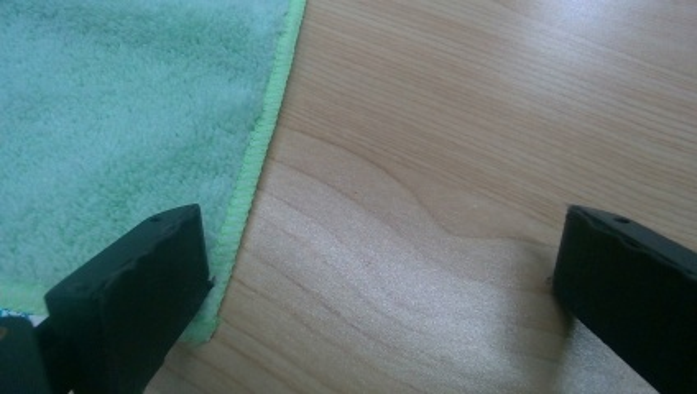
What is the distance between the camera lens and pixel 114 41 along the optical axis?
12.4cm

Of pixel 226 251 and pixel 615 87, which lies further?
pixel 615 87

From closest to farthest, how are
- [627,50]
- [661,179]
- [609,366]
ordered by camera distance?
1. [609,366]
2. [661,179]
3. [627,50]

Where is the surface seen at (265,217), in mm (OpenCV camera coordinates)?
(-24, 6, 104)

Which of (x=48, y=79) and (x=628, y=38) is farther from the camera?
(x=628, y=38)

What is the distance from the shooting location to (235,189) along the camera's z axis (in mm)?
100

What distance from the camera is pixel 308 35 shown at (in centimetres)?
13.9

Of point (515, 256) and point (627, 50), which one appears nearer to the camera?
point (515, 256)

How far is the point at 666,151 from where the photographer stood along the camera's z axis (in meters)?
0.115

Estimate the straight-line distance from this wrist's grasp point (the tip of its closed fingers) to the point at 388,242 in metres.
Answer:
0.013

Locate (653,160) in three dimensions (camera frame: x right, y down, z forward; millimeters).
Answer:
(98, -12, 114)

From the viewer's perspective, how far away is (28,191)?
0.313ft

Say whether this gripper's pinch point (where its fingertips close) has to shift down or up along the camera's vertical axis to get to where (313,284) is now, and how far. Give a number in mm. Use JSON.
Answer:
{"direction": "down", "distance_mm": 17}

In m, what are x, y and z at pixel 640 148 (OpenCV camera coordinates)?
(0.095, -0.016, 0.115)

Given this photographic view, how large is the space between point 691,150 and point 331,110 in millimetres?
118

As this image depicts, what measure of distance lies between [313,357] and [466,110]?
0.299 ft

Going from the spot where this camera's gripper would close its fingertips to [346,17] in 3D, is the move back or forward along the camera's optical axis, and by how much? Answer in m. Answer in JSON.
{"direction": "forward", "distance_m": 0.031}

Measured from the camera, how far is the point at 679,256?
0.061 meters

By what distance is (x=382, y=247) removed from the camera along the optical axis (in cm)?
10.1

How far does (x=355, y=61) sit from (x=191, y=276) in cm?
9.5

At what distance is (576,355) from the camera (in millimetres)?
89

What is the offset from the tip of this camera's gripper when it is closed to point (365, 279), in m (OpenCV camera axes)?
(-0.004, 0.016, -0.016)

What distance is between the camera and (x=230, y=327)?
0.299 ft

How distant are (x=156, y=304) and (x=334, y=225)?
0.166 feet

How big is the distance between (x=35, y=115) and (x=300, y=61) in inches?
3.30

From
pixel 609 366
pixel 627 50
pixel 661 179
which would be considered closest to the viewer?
pixel 609 366

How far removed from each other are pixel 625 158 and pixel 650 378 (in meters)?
0.076
